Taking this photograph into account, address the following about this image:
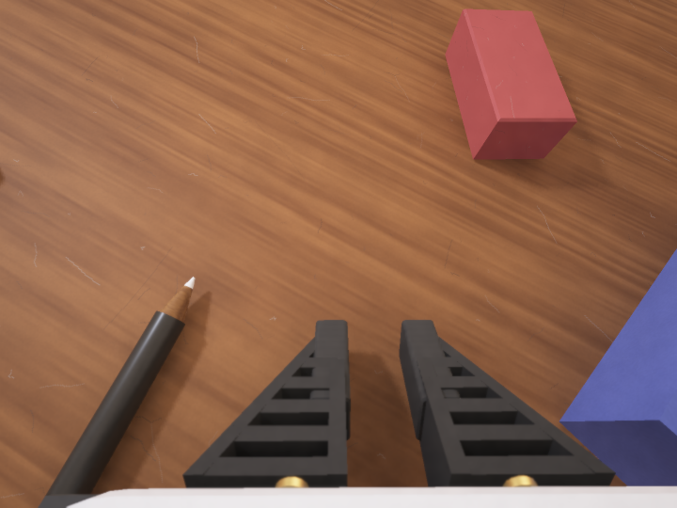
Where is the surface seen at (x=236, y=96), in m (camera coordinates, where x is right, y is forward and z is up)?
(-0.039, 0.150, 0.060)

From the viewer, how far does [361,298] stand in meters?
0.123

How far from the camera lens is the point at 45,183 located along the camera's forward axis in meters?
0.128

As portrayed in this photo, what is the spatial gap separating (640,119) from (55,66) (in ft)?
0.770

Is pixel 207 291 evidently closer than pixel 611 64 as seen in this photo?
Yes

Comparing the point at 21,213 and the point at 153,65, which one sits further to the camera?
the point at 153,65

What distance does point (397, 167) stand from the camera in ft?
0.472

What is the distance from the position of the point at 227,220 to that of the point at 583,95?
15.7cm

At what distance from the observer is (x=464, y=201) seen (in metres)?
0.141

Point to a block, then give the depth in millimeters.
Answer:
[507, 86], 135 millimeters

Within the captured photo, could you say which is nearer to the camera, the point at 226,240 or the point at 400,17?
the point at 226,240

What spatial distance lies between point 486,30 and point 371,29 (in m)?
0.051

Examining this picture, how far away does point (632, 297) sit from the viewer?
0.431 feet

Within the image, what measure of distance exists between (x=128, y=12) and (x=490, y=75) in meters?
0.147

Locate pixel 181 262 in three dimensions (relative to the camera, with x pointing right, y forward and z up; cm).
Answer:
(-4.9, 12.2, -0.3)

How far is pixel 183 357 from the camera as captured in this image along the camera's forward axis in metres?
0.111

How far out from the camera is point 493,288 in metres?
0.128

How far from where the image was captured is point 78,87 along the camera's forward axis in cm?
14.5
